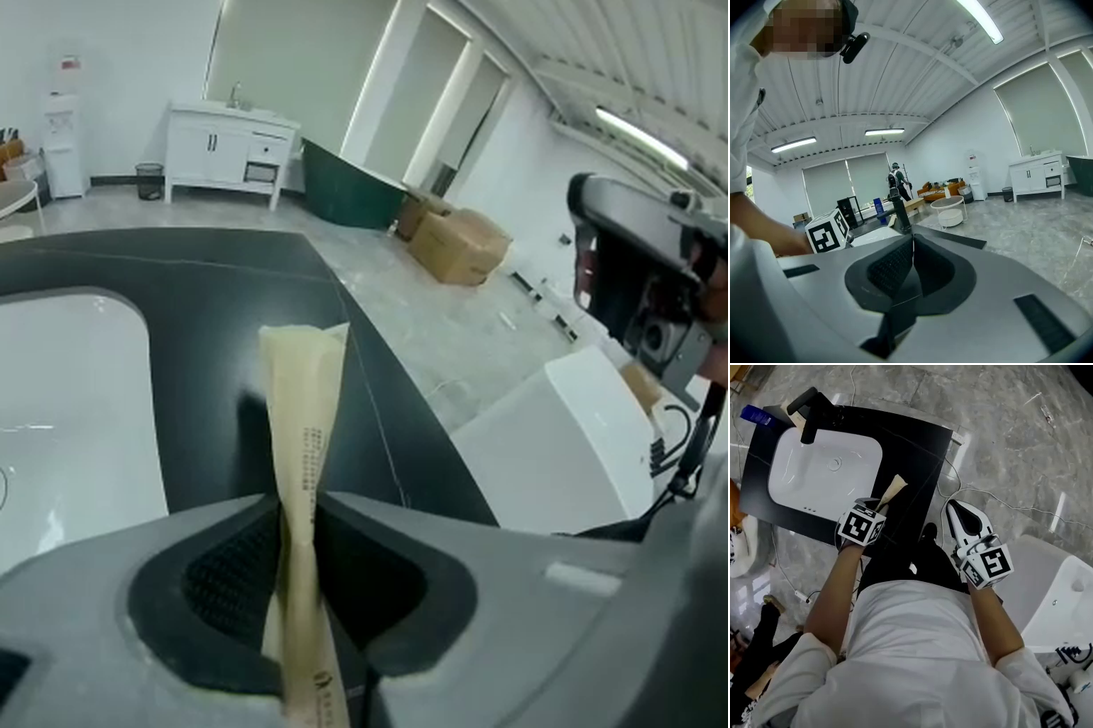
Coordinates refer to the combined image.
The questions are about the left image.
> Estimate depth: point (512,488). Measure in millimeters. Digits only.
1035
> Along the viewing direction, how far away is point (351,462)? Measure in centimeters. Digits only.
16.6
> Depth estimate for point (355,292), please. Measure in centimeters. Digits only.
183.3
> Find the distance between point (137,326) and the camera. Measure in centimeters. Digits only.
14.6
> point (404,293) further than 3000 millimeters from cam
No.
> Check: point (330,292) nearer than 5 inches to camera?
No.
